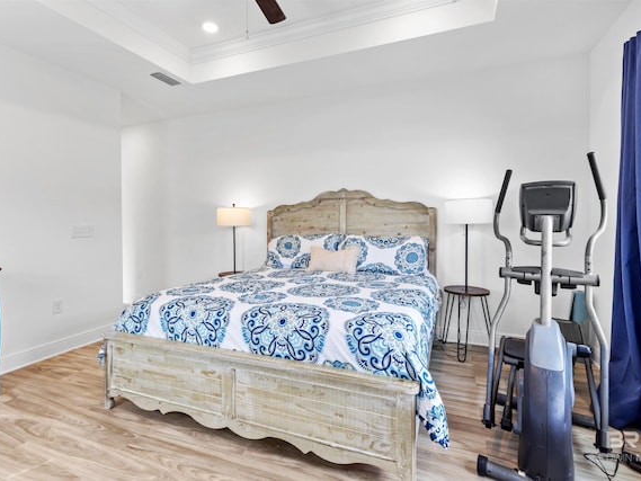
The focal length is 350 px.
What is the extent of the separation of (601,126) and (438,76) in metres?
1.47

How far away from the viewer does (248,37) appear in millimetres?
3228

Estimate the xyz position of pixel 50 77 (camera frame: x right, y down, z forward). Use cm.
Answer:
(-245, -148, 314)

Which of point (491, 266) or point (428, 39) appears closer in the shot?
point (428, 39)

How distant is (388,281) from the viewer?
2770 mm

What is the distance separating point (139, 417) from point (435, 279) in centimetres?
255

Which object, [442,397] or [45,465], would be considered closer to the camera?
[45,465]

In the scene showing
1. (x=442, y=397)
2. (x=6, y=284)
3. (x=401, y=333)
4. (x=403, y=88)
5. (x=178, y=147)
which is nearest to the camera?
(x=401, y=333)

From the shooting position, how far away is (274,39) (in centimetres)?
317

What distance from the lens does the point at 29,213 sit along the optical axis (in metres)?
3.01

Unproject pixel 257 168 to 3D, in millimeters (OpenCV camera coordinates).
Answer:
(-782, -893, 4291)

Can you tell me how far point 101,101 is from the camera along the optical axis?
360 cm

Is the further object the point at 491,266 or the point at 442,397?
the point at 491,266

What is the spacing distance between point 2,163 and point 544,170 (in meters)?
4.66

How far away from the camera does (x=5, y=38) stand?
2.73 metres

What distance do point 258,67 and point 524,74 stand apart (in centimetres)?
249

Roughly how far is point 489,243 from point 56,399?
146 inches

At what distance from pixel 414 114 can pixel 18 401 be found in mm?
4041

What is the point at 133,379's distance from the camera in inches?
82.7

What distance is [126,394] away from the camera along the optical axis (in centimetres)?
212

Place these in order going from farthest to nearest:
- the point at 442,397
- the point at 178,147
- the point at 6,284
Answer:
the point at 178,147 > the point at 6,284 > the point at 442,397

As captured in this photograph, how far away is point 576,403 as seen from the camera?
227cm

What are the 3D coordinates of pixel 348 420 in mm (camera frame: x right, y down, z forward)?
(130, 835, 1599)
